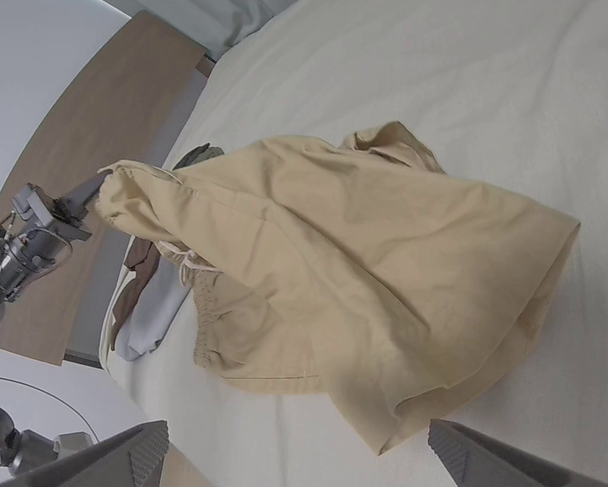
1. The surface at (541,277) and the surface at (253,224): which is further from the camera?
The surface at (253,224)
2. What's the range from the camera to the surface at (306,39) (cm)?
Approx. 62.1 centimetres
3. Is the camera closer to the surface at (285,453) than to the surface at (217,376)? Write 1 for yes and 0 for no.
1
4. Depth estimate for the surface at (257,205), please. Use cm.
Approx. 25.6 centimetres
5. Give the depth of the surface at (271,317) relative to the camera. Use cm.
Approx. 28.8 centimetres
6. Give an estimate of the distance between the surface at (257,205) and the surface at (306,39). Use cm.
Approx. 59.5 centimetres
